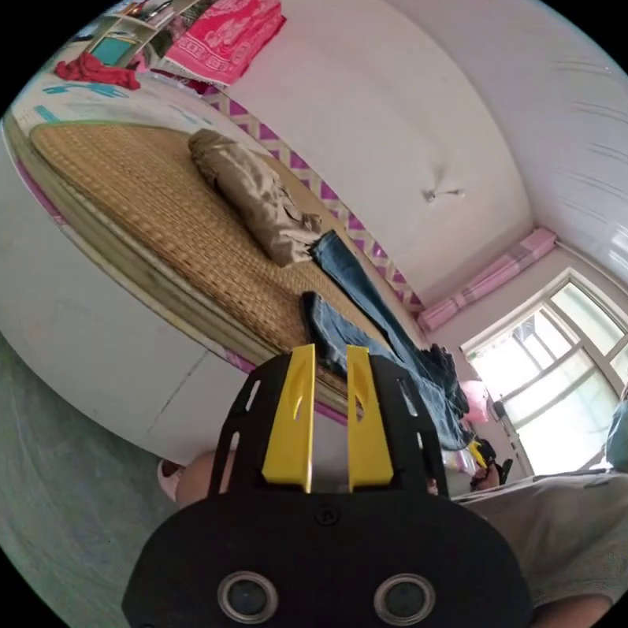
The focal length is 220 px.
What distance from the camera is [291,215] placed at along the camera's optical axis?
2.007 feet

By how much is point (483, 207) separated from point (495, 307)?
4.385 feet

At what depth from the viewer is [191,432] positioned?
0.351 metres

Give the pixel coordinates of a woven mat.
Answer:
[148,195]

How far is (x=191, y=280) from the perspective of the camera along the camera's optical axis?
0.724ft

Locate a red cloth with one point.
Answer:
[99,72]

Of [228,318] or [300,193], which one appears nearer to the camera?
[228,318]

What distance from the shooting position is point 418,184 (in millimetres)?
2178

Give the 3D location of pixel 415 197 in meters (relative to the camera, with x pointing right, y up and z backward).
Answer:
(1.149, 1.404, -2.273)

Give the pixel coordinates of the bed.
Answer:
(72,308)

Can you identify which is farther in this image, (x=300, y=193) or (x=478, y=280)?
(x=478, y=280)

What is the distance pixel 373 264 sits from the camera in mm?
2750

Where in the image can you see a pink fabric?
[224,26]

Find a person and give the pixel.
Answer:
(582,511)

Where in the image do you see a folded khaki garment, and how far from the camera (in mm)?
[254, 193], 417 mm

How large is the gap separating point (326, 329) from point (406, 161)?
2.594 metres

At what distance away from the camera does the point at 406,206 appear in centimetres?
234.5

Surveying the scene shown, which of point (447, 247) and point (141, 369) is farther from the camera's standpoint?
point (447, 247)

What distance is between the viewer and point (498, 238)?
2422 mm

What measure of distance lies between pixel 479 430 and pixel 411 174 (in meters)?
2.841

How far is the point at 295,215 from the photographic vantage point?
63.4cm

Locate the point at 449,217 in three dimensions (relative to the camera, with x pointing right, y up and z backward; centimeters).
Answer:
(166.5, 128.2, -236.8)

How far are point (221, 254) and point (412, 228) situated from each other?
2.756m
